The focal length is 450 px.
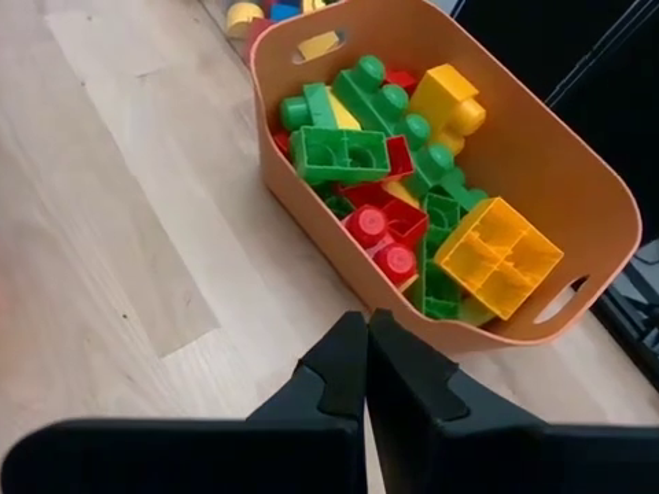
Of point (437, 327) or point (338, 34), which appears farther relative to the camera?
point (338, 34)

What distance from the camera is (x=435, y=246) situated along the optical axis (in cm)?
36.0

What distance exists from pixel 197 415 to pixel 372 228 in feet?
0.58

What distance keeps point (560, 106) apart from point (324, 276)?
4.211 ft

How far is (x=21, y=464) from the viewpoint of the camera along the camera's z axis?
1.34 inches

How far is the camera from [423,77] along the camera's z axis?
0.40m

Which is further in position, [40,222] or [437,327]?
[40,222]

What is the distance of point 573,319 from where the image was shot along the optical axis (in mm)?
262

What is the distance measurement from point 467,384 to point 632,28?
4.594 feet

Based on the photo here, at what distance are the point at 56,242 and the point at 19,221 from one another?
3.2 cm

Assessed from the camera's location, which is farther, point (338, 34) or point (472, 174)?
point (472, 174)

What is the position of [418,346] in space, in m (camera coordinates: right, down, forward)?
(0.017, 0.019, 0.083)

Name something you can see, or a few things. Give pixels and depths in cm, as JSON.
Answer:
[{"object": "orange tub", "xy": [460, 180], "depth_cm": 40.1}]

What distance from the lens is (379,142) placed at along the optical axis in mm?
326

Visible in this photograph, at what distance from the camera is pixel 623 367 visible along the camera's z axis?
39.7 cm

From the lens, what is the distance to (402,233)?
0.34 metres

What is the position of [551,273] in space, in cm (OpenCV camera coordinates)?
(18.0, 2.2, 36.0)

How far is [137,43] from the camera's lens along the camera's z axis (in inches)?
16.92
